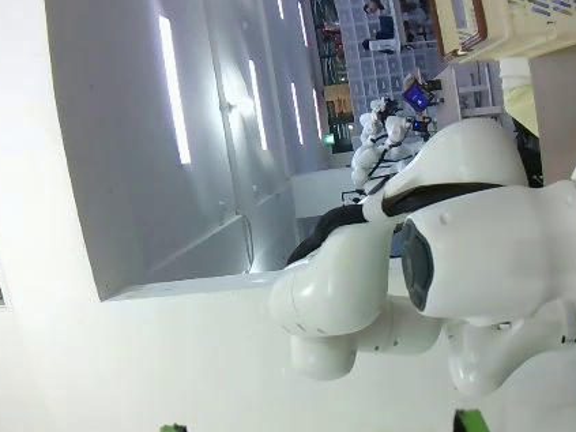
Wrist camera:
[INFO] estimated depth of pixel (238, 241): 405.2 cm
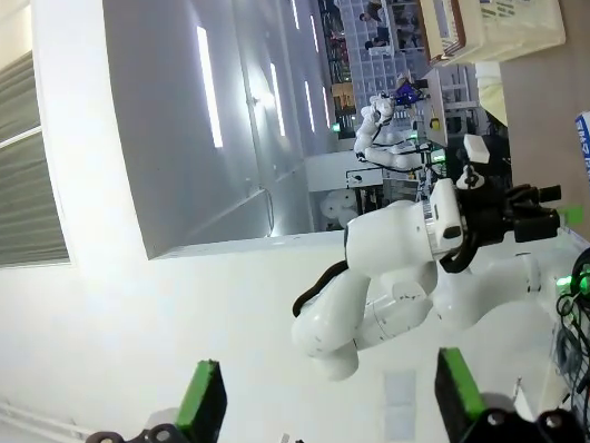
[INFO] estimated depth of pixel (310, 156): 583.2 cm
